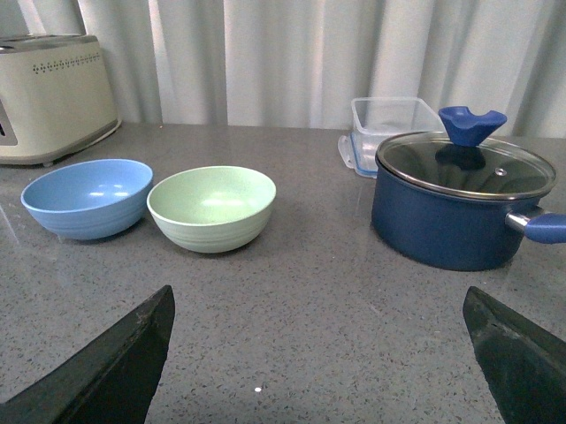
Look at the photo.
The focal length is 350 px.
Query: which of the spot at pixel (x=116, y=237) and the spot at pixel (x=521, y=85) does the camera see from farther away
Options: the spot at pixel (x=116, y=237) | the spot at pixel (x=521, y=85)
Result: the spot at pixel (x=521, y=85)
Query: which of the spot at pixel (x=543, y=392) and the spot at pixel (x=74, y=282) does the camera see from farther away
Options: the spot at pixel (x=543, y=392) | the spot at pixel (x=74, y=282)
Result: the spot at pixel (x=74, y=282)
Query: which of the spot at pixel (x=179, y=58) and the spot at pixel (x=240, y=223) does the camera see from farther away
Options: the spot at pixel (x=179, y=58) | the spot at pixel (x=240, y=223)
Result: the spot at pixel (x=179, y=58)
